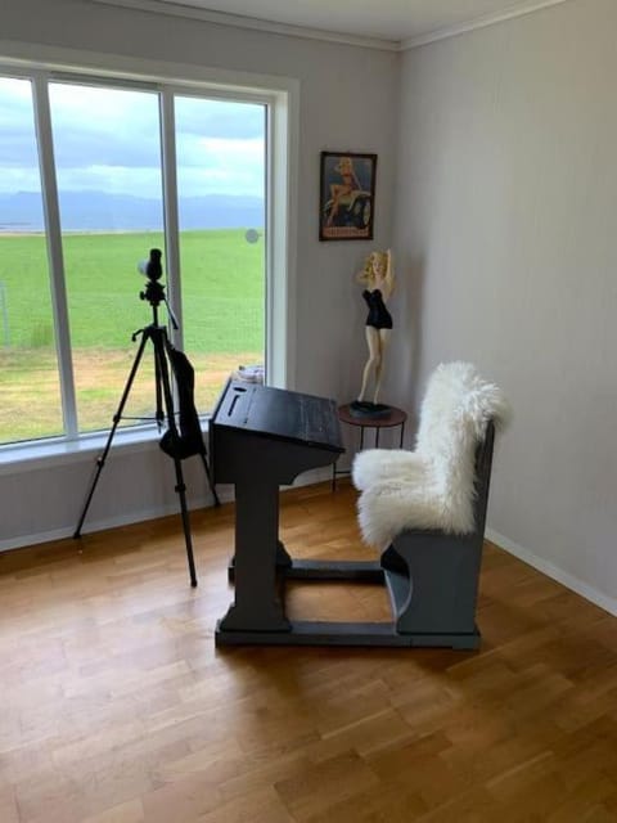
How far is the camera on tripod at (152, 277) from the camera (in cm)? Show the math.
Edge pixels: (151, 249), (156, 306)
Real span ≈ 25.3 cm
Span in the image = √((156 - 151)² + (306 - 249)²) = 57 px
Focal length ≈ 630 px
Distance from the camera = focal length · real span / span in the image = 630 · 25.3 / 57 = 279.6 cm
